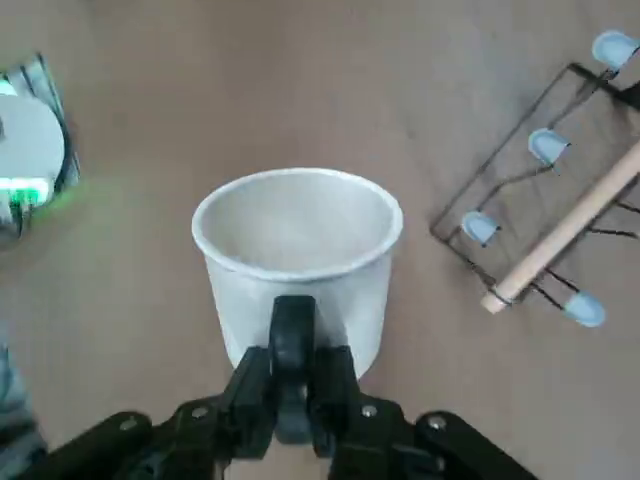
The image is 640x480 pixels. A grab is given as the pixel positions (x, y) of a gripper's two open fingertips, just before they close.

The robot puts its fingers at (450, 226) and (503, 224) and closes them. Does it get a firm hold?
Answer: Yes

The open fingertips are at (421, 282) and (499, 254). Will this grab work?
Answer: No

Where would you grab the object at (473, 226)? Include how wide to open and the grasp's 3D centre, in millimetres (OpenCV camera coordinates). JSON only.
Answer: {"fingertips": [[458, 243], [490, 203]], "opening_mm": 42, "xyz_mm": [129, -17, 329]}

